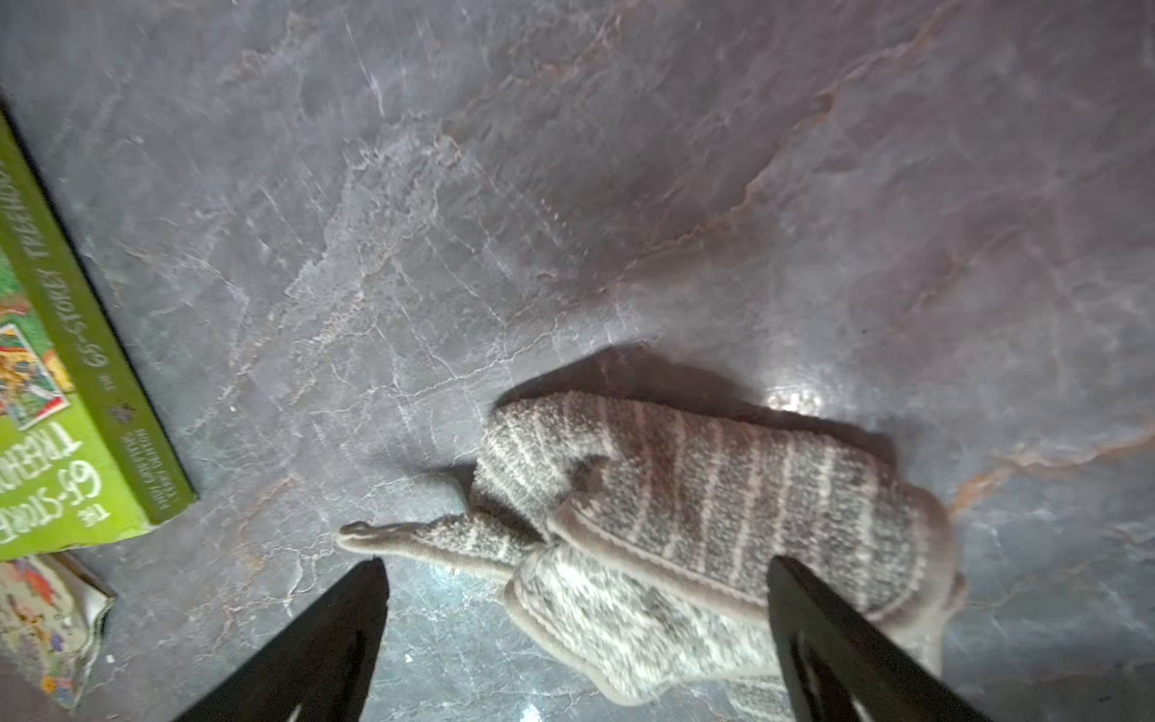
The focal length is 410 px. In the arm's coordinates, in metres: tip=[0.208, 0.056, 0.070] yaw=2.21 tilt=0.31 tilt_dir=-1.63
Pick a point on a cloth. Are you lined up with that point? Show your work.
Cloth: at (719, 499)
Spot straight below the gripper: (594, 513)
Error right in the picture ~ 0.037 m
Error up in the picture ~ 0.000 m
Picture right, in the arm's axes = (cos(yaw), sin(yaw)) = (cos(2.21), sin(2.21)) = (-0.597, 0.803)
Picture up, in the arm's axes = (-sin(yaw), cos(yaw)) = (-0.803, -0.597)
Move = error right * picture right + error up * picture up = 0.037 * (-0.597, 0.803) + 0.000 * (-0.803, -0.597) = (-0.022, 0.030) m
Target = tip + move = (0.208, 0.056) + (-0.022, 0.030) = (0.186, 0.086) m
Length of the move = sqrt((-0.022)**2 + 0.030**2) = 0.037 m
Lined up (within 0.02 m)? 0.037 >= 0.02, so no
